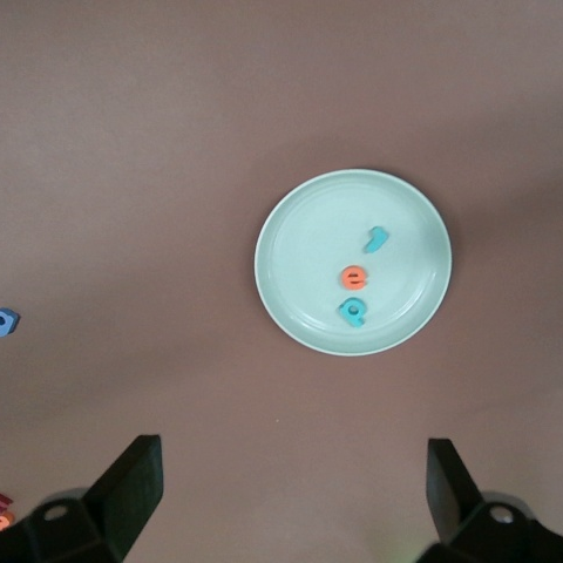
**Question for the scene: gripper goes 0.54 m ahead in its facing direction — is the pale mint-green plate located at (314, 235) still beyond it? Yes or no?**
No

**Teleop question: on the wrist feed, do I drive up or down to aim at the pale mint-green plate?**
Up, in the image.

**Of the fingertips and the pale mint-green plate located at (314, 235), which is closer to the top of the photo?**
The pale mint-green plate located at (314, 235) is nearer the top of the photo than the fingertips.

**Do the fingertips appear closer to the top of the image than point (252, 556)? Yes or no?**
Yes.

